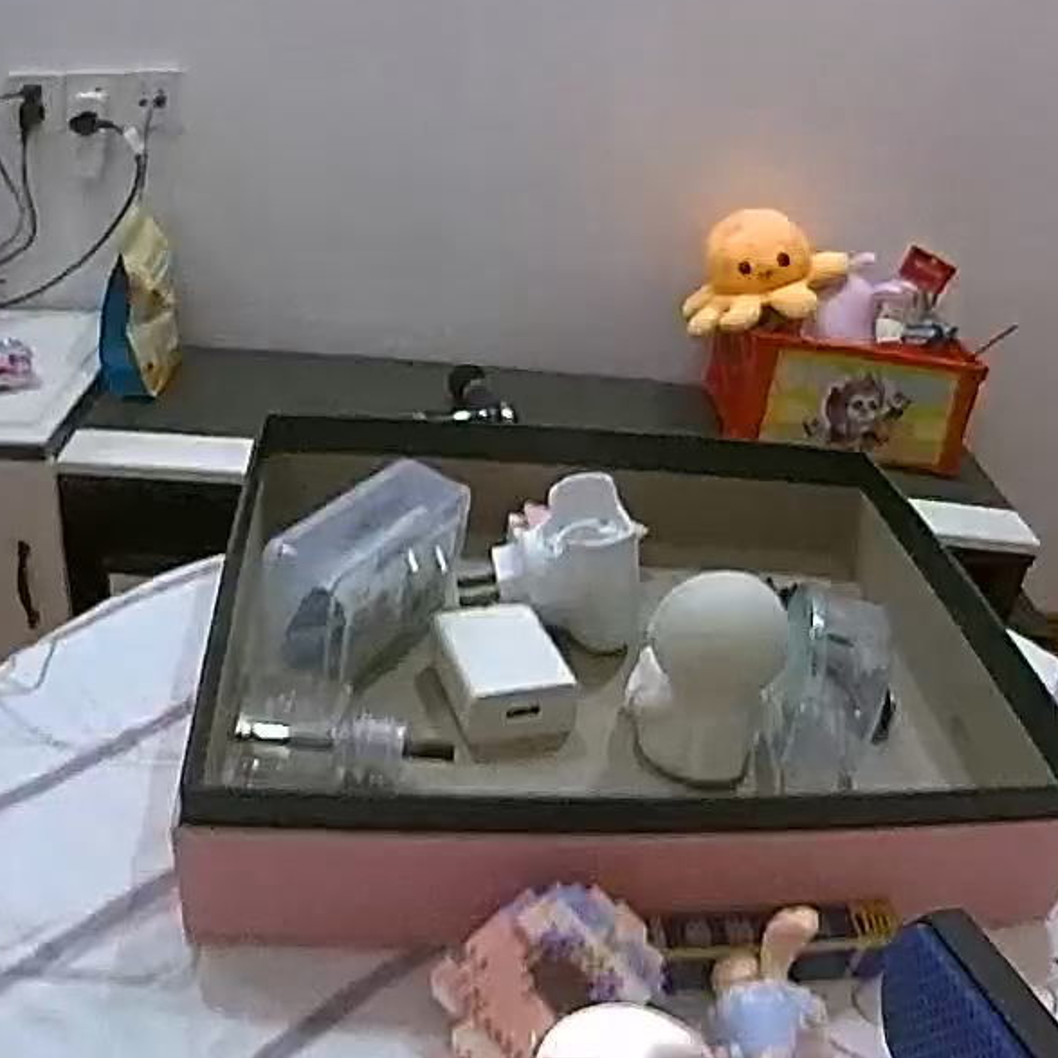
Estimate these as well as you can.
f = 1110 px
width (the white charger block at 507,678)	4.5 cm
